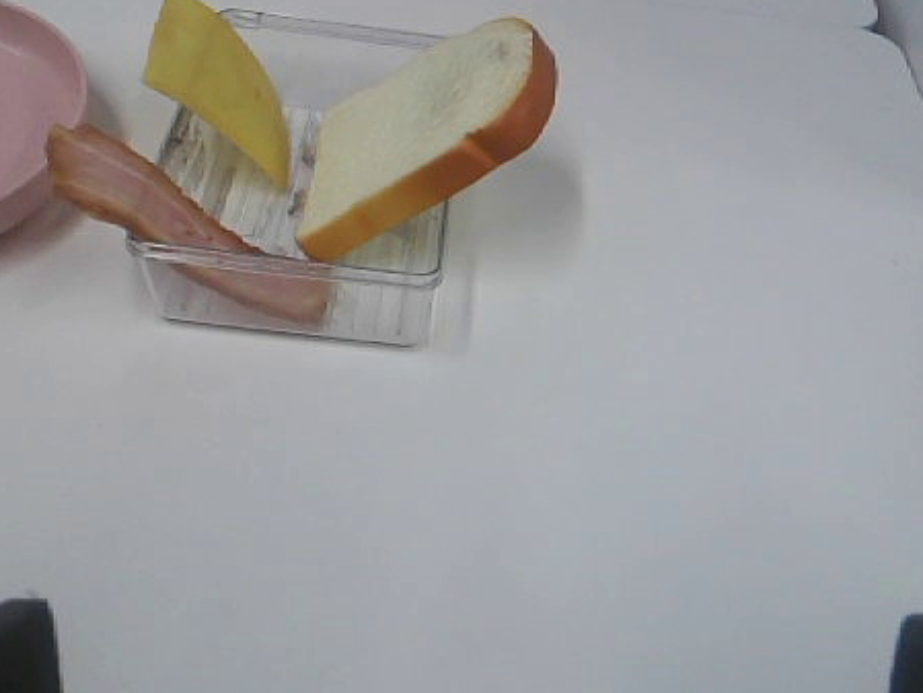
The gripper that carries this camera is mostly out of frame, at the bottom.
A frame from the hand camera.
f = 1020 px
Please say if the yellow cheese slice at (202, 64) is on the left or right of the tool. Left, that's it.
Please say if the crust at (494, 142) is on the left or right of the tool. Right, that's it.
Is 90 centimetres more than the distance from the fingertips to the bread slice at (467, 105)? yes
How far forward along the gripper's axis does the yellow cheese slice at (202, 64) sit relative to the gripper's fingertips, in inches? Still 16.5 inches.
